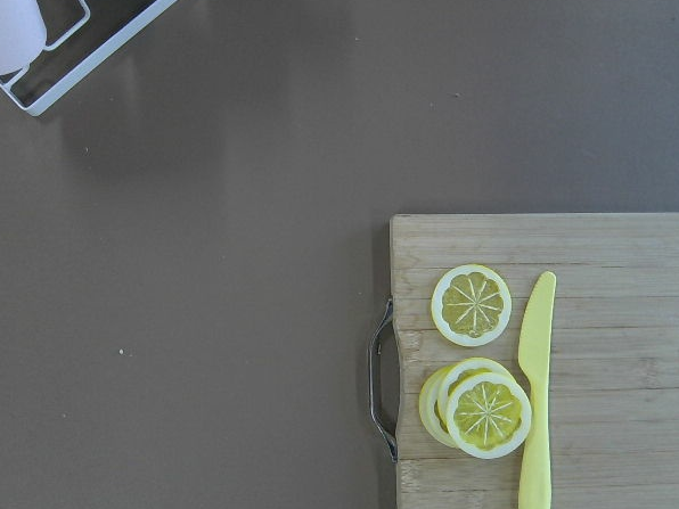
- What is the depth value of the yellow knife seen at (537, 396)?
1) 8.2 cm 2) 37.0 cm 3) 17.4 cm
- 2)
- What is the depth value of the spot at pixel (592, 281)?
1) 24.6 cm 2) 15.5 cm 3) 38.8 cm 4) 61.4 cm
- 3)
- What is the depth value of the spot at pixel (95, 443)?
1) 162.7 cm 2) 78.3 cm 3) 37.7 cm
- 3)
